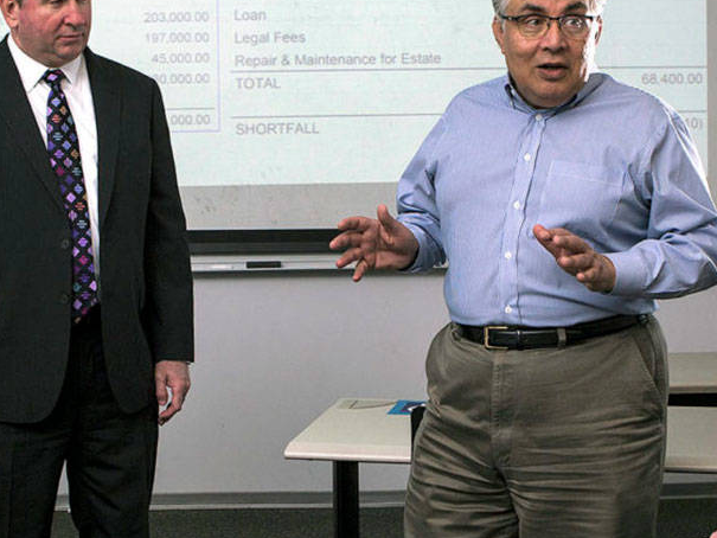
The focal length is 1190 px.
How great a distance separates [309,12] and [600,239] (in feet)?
7.88

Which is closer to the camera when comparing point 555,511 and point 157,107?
point 555,511

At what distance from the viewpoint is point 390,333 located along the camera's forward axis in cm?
445

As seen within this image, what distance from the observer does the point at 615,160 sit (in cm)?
210

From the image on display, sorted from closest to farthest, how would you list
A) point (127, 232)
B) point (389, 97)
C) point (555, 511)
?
point (555, 511) → point (127, 232) → point (389, 97)

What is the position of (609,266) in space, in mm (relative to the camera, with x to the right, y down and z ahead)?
(398, -5, 1912)

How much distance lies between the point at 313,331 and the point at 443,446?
2305mm

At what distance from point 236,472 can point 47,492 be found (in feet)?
6.93

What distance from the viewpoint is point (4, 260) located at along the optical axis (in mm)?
2328

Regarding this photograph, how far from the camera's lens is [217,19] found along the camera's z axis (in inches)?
167

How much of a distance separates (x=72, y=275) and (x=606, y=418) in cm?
106

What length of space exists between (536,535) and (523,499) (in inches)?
2.5

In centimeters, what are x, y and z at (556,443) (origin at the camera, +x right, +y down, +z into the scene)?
(33, 30, 204)

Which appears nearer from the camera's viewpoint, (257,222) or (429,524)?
(429,524)

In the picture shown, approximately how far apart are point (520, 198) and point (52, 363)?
956mm

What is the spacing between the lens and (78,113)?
2.45 metres

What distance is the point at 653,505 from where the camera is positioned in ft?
6.80

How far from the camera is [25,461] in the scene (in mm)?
2335

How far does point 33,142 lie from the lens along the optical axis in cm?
235

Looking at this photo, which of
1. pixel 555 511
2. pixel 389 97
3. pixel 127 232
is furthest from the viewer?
pixel 389 97

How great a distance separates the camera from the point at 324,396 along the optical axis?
446cm

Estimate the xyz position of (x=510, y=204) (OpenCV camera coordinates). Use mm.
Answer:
(269, -115, 2129)

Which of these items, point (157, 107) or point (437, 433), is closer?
point (437, 433)
